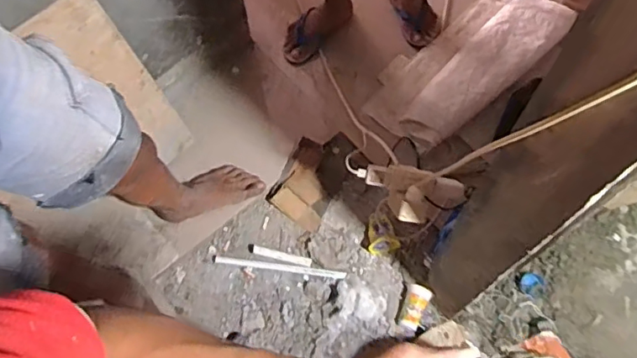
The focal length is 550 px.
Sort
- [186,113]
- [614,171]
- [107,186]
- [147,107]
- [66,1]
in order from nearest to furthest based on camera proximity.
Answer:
[614,171]
[107,186]
[66,1]
[147,107]
[186,113]

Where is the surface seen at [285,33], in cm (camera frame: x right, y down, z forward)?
(-9.5, -41.7, 157.0)

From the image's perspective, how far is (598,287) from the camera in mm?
1371

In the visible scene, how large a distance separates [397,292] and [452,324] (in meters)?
0.159

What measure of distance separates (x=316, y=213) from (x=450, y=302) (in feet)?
1.322

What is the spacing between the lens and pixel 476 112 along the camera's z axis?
1.391m

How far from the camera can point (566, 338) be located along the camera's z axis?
1.352m

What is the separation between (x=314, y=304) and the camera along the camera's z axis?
1.316 metres

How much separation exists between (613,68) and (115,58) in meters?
1.014

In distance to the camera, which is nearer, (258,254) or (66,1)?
(66,1)

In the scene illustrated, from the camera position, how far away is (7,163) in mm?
585

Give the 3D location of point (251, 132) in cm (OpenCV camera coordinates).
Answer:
(-19.3, -13.5, 158.9)

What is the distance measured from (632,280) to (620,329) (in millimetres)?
140

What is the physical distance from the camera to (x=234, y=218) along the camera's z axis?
54.75 inches

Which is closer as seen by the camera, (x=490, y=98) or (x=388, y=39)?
(x=490, y=98)

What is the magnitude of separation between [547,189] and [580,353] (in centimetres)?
87.6

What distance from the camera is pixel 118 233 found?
1345 millimetres

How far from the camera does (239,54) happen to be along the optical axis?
1498mm

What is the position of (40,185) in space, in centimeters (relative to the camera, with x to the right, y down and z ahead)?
(-35.4, 0.8, 70.0)

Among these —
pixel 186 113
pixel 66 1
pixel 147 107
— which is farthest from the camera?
pixel 186 113

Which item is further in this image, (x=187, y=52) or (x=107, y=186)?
(x=187, y=52)

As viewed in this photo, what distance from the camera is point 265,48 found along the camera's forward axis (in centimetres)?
155.6

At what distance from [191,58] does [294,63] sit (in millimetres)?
287
